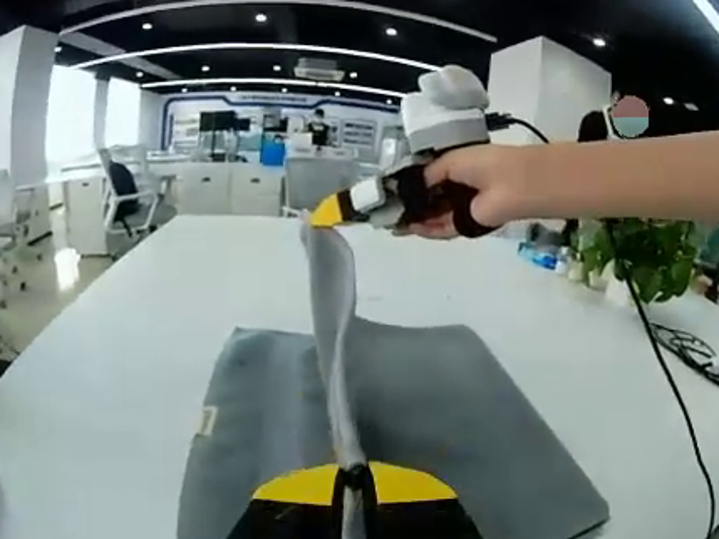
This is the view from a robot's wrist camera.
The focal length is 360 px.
Please give distance of the table near x=79, y=400 from the point at x=532, y=514. Answer in centimetres. Answer: 44.8 centimeters
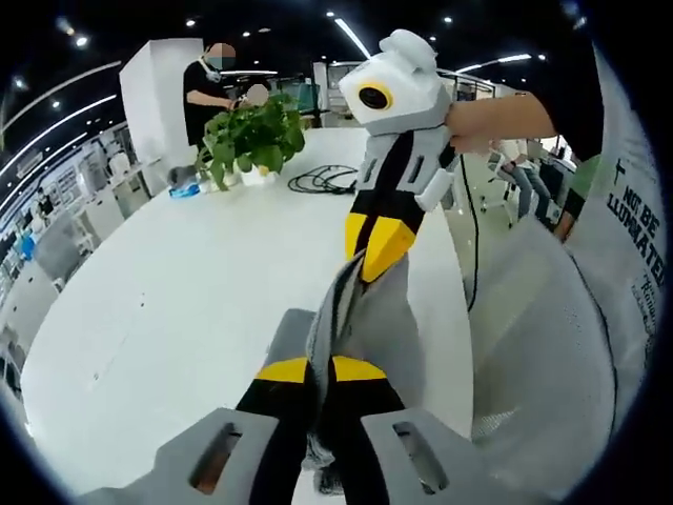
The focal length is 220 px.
Please give distance of the person near x=208, y=84 from the white table near x=158, y=285. Answer in centimetres. Answer: 156.7 centimeters
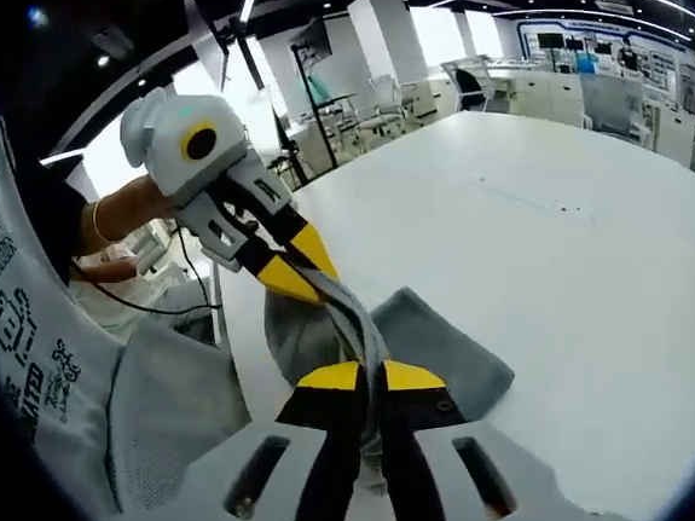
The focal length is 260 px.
Please give distance of the table near x=545, y=244 from the point at x=563, y=317. Answer in centimetres. Answer: 13.2 centimeters
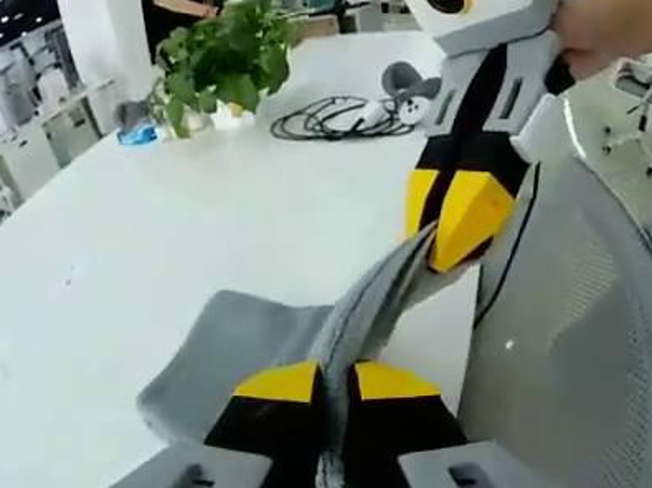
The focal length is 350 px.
Please give distance of the potted plant near x=222, y=58 from the point at x=512, y=394. Answer in centimetres. Answer: 74.4 centimeters
